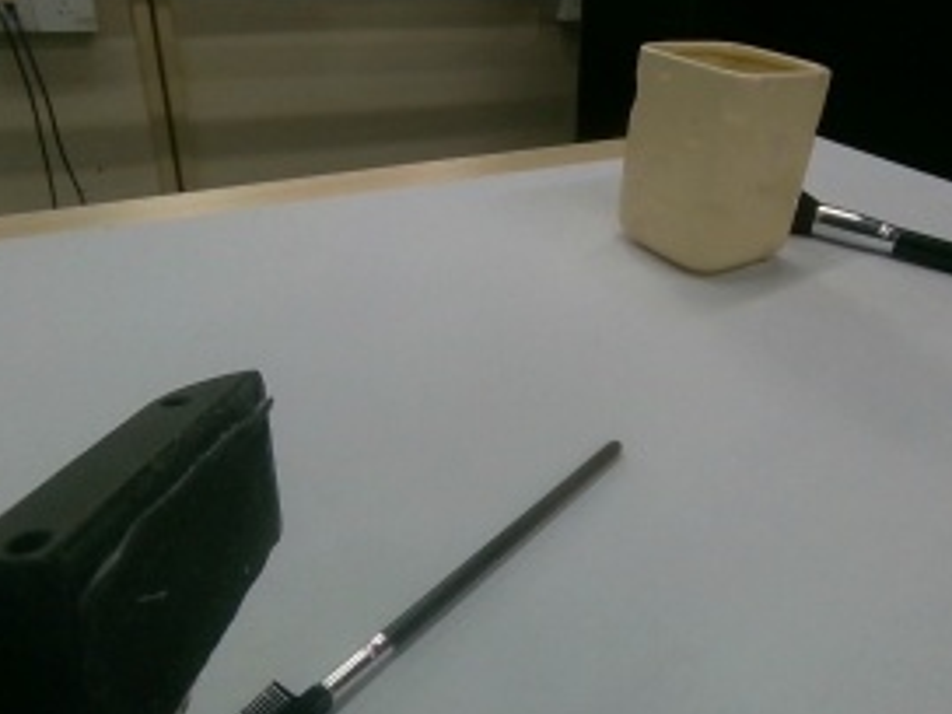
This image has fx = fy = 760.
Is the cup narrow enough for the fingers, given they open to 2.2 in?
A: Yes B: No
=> B
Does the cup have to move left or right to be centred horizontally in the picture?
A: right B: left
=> B
